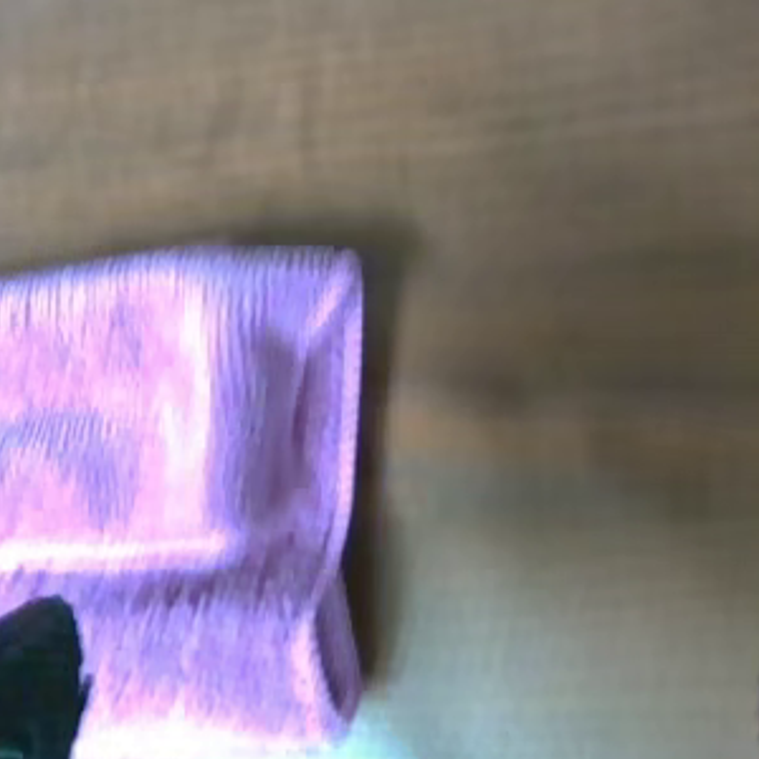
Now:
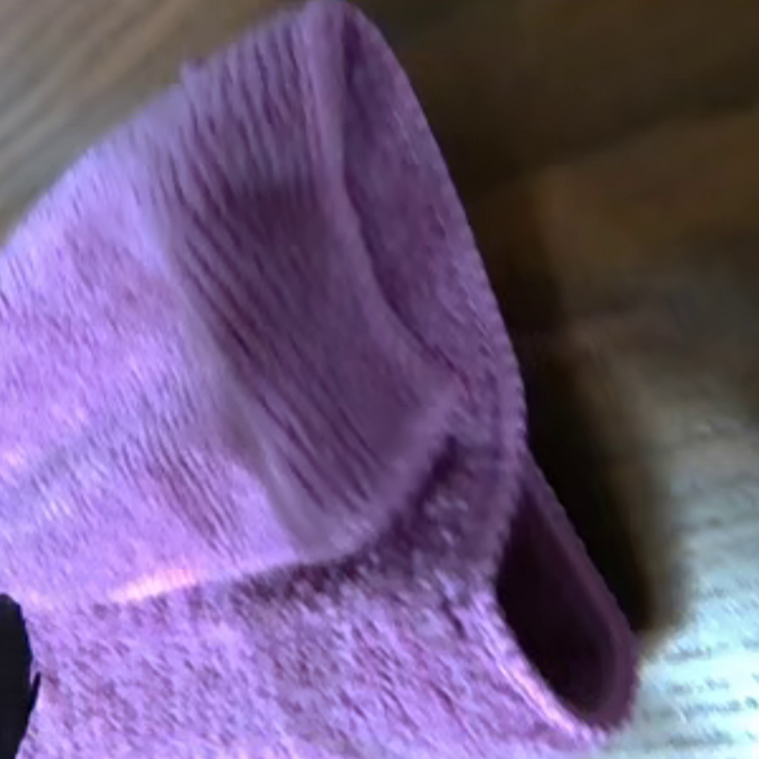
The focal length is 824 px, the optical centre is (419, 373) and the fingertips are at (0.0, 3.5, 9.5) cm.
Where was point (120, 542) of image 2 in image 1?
[16, 507]
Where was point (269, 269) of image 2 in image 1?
[261, 387]
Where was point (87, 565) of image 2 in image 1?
out of view
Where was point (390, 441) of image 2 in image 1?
[268, 505]
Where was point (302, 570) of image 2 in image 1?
[163, 572]
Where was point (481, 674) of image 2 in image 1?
[297, 670]
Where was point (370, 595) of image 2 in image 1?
[225, 599]
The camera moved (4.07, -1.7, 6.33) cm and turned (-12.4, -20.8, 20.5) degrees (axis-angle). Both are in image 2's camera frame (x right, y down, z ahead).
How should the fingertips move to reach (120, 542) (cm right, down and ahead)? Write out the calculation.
Match in image 1: (16, 507)
Lens distortion: small
Without the rotation = (16, 507) rotated by (12.4, 20.8, -20.5) degrees = (376, 393)
Disparity in x = 376 - 120 = 256 px
Pixels from centre = 376 - 419 = -43 px
Depth = (focal length · move right - pixels from centre · move ahead) / disparity = (824 · 4.07 - (-43) · 6.33) / 256 = (3353.68 - (-272.19)) / 256 = 3625.87 / 256 = 14.2 cm
Right of the camera = (x - centre x) · depth / focal length = (120 - 419) · 14.2 / 824 = -5.2 cm
Down from the camera = (y - centre y) · depth / focal length = (542 - 373) · 14.2 / 824 = 2.9 cm
From the fingertips = (right, down, depth) - fingertips = (-5.2, 2.9, 14.2) - (0.0, 3.5, 9.5) = (-5.2, -0.6, 4.7) cm
Would the fingertips close on that exact spot? no
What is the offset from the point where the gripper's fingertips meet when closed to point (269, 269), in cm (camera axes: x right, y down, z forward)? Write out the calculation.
Match in image 1: (261, 387)
Lens distortion: small
Without the rotation = (261, 387) rotated by (12.4, 20.8, -20.5) degrees = (541, 210)
Disparity in x = 541 - 269 = 272 px
Pixels from centre = 541 - 419 = 122 px
Depth = (focal length · move right - pixels from centre · move ahead) / disparity = (824 · 4.07 - 122 · 6.33) / 272 = (3353.68 - 772.26) / 272 = 2581.42 / 272 = 9.5 cm
Right of the camera = (x - centre x) · depth / focal length = (269 - 419) · 9.5 / 824 = -1.7 cm
Down from the camera = (y - centre y) · depth / focal length = (269 - 373) · 9.5 / 824 = -1.2 cm
From the fingertips = (right, down, depth) - fingertips = (-1.7, -1.2, 9.5) - (0.0, 3.5, 9.5) = (-1.7, -4.7, 0.0) cm
Would the fingertips close on that exact spot? no
